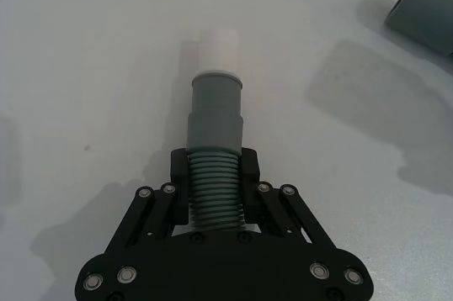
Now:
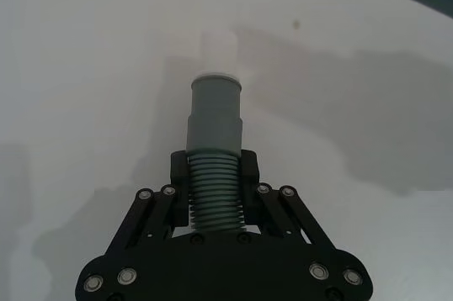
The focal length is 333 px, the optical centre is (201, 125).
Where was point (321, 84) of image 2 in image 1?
[326, 67]
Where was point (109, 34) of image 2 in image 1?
[107, 5]
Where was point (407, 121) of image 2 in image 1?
[413, 108]
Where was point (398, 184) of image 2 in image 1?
[401, 171]
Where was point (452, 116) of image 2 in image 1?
out of view
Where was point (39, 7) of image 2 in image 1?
out of view
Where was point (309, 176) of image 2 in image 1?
[312, 160]
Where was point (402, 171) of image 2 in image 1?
[406, 159]
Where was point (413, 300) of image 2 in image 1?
[412, 288]
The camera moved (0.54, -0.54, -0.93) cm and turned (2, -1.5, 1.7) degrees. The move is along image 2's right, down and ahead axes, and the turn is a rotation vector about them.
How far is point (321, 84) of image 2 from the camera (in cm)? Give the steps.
Same point in image 1: (326, 67)
Lens distortion: small
Without the rotation = (326, 67) rotated by (-2, 1.5, -1.7) degrees = (334, 75)
Disparity in x = 334 - 321 = 13 px
Pixels from centre = 334 - 201 = 133 px
Depth = (focal length × move right - pixels from centre × move ahead) / disparity = (333 × 0.54 - 133 × (-0.93)) / 13 = (179.82 - (-123.69)) / 13 = 303.51 / 13 = 23.3 cm
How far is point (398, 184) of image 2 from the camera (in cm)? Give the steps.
Same point in image 1: (401, 171)
Lens distortion: small
Without the rotation = (401, 171) rotated by (-2, 1.5, -1.7) degrees = (416, 178)
Disparity in x = 416 - 398 = 18 px
Pixels from centre = 416 - 201 = 215 px
Depth = (focal length × move right - pixels from centre × move ahead) / disparity = (333 × 0.54 - 215 × (-0.93)) / 18 = (179.82 - (-199.95)) / 18 = 379.77 / 18 = 21.1 cm
